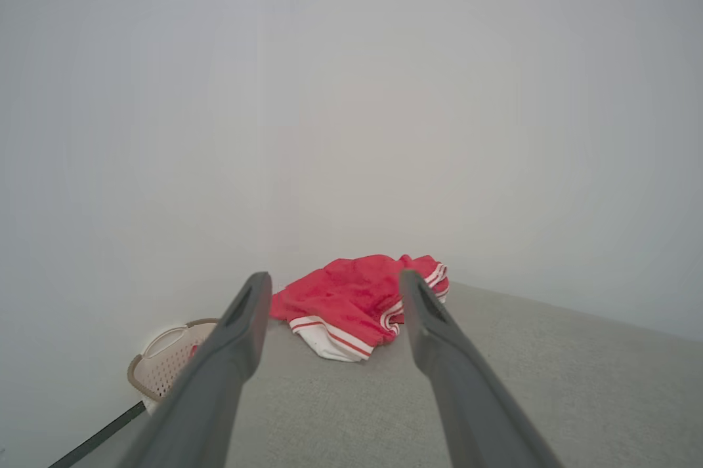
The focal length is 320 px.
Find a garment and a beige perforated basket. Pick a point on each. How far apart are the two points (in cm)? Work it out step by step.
Garment: pixel (339, 307), depth: about 38.6 cm
Beige perforated basket: pixel (155, 366), depth: about 70.0 cm
Offset across the image: about 45.3 cm
Depth offset = 70.0 - 38.6 = 31.4 cm
Straight-line distance = sqrt(offset across the image^2 + depth offset^2) = sqrt(45.3^2 + 31.4^2) = 55.1 cm
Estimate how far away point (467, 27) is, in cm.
57.8
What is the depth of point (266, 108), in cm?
84.2
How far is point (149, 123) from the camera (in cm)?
62.8
